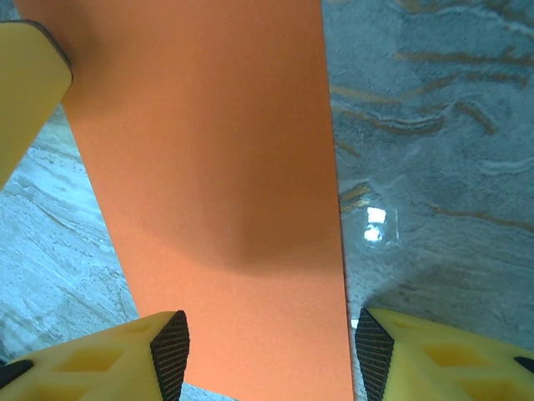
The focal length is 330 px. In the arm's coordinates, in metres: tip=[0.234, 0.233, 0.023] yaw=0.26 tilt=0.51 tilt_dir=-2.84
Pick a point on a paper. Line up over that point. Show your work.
Paper: at (217, 159)
Spot straight below the gripper: (290, 298)
Gap right in the picture ≈ -0.023 m
Gap up in the picture ≈ 0.043 m
Picture right, in the arm's axes = (cos(yaw), sin(yaw)) = (cos(0.26), sin(0.26)) = (0.966, 0.257)
Picture up, in the arm's axes = (-sin(yaw), cos(yaw)) = (-0.257, 0.966)
Move = gap right * picture right + gap up * picture up = -0.023 * (0.966, 0.257) + 0.043 * (-0.257, 0.966) = (-0.033, 0.036) m
New position = tip + move = (0.234, 0.233) + (-0.033, 0.036) = (0.201, 0.269) m
Length of the move = sqrt((-0.033)^2 + 0.036^2) = 0.049 m
Lined up before the move (within 0.02 m)? 0.049 >= 0.02, so no
